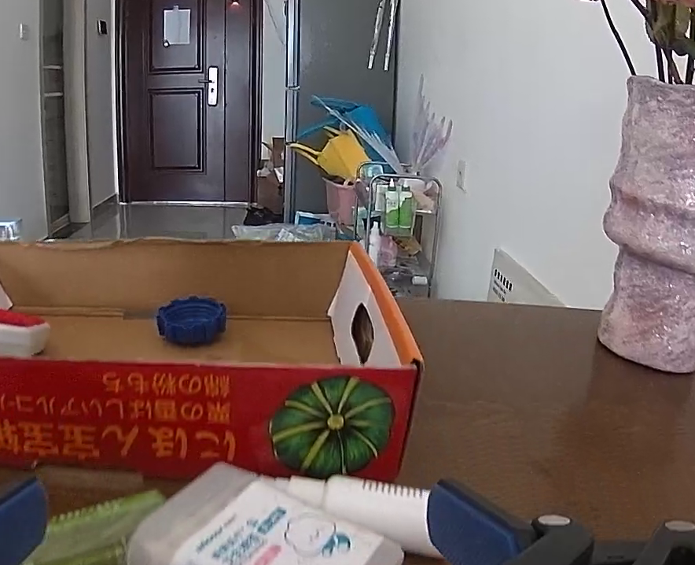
[request] Which is the far one, point column 296, row 99 or point column 75, row 202?
[reply] Point column 75, row 202.
[request] Is point column 476, row 187 or point column 563, row 275 the nearer one?
[reply] Point column 563, row 275.
[request] Along the viewing direction, how far away is point column 217, row 15? Report lengths in metres.
[reply] 4.25 m.
[request] Which is closer to the camera if you compare point column 476, row 243 and point column 427, row 31?
[reply] Point column 476, row 243.
